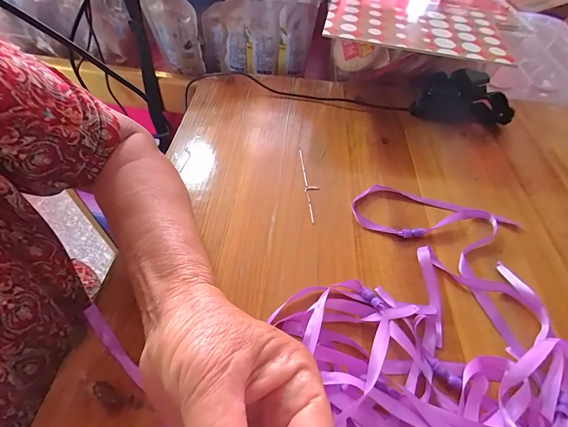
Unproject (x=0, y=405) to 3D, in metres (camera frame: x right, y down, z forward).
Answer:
(-0.194, 0.132, 0.215)

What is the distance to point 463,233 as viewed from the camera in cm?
31.2

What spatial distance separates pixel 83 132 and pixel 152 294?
14.3cm

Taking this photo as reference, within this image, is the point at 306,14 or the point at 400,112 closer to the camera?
the point at 400,112

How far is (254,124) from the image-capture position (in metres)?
0.407

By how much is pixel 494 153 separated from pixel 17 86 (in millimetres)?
476

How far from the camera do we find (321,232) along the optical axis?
306mm

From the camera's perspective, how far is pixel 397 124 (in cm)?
41.2

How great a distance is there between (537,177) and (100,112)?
48.9 cm

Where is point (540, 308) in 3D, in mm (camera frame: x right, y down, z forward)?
(217, 80, 248)

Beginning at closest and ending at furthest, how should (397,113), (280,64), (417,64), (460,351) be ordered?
1. (460,351)
2. (397,113)
3. (417,64)
4. (280,64)

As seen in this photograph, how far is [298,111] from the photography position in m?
0.438

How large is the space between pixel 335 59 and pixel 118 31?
0.371 meters

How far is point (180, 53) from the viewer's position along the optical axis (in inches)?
20.83

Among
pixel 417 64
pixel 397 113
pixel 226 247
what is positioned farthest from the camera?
pixel 417 64

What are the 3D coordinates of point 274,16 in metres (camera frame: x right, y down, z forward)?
(-0.014, -0.311, 0.485)

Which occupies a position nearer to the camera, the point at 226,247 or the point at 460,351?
the point at 460,351

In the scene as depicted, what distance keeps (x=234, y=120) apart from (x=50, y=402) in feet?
1.112

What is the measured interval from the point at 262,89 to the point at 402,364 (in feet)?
1.297

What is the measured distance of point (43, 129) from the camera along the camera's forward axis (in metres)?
0.213

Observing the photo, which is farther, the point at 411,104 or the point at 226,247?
the point at 411,104

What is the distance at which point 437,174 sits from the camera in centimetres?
35.9

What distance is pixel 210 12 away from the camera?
1.598ft
